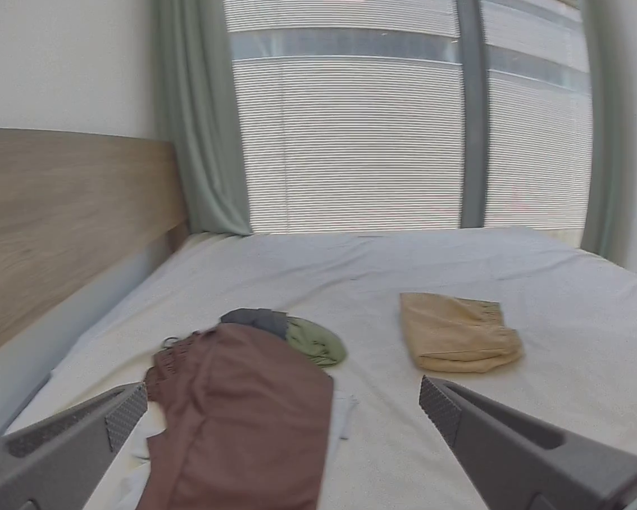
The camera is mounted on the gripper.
### How far apart, point to point, are the spot at [432, 81] and the spot at [165, 216]?
A) 4.87m
B) 2.78m
C) 0.91m
D) 1.59m
D)

### Is the spot at [307, 74] more than 2.7m from where the picture was taken?
A) Yes
B) No
B)

### Compute the depth of the spot at [488, 57] in camera coordinates.
A) 2.29m
B) 1.37m
B)

### Depth-wise, the spot at [451, 43] or the spot at [165, 216]: which comes first?
A) the spot at [165, 216]
B) the spot at [451, 43]
A)

